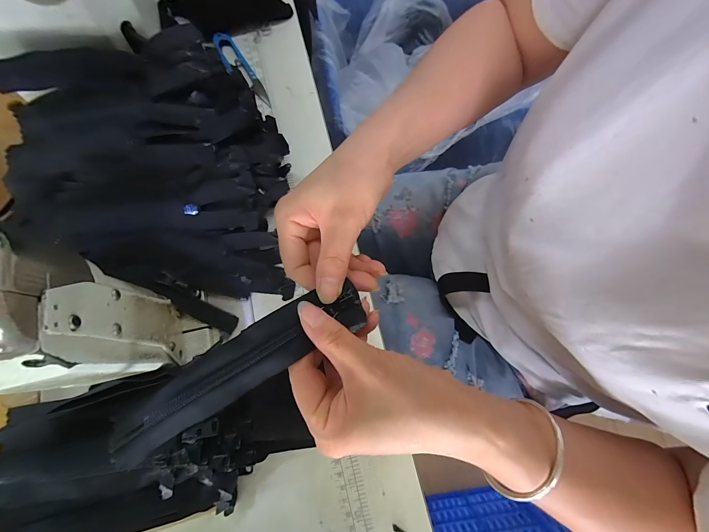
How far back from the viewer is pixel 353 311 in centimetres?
20.8

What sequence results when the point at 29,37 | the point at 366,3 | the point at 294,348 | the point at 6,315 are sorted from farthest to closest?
1. the point at 366,3
2. the point at 29,37
3. the point at 294,348
4. the point at 6,315

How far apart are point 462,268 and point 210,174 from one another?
30.2cm

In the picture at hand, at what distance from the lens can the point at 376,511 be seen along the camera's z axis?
0.253 m

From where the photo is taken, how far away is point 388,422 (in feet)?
0.547

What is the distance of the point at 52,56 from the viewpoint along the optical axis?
237mm

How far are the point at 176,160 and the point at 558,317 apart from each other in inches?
13.05

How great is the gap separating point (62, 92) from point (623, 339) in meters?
0.453

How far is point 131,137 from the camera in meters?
0.253

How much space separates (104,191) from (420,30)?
0.745 meters

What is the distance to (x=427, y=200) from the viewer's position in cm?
46.8

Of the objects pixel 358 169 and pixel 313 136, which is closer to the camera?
pixel 358 169

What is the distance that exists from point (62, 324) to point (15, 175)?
216mm

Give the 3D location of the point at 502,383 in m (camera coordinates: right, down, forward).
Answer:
(0.180, 0.143, 0.367)

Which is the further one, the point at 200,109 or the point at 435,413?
the point at 200,109

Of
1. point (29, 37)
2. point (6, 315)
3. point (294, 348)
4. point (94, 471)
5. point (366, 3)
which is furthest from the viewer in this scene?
point (366, 3)

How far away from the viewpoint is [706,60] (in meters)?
0.144

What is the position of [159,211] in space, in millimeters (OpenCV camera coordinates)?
(-173, -48, 267)

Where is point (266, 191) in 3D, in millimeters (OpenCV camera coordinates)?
(-84, -72, 291)

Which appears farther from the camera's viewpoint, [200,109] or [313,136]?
[313,136]

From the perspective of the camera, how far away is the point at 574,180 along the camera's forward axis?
0.201m

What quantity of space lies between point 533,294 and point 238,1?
464mm

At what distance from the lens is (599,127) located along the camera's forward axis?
7.17 inches
